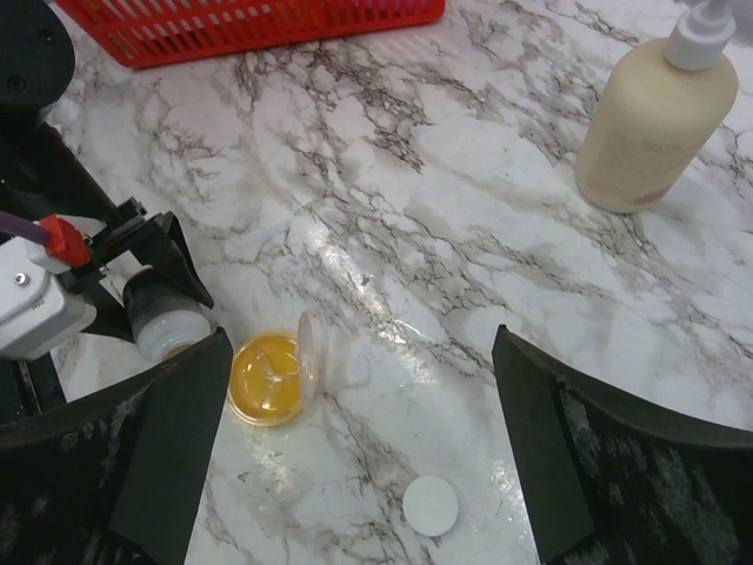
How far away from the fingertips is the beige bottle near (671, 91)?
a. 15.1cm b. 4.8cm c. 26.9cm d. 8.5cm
c. 26.9cm
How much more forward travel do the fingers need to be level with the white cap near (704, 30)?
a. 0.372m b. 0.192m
b. 0.192m
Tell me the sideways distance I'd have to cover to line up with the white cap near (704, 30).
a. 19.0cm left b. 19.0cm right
b. 19.0cm right
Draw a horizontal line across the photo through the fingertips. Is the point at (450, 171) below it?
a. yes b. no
b. no
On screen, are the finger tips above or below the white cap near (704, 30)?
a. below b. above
a. below
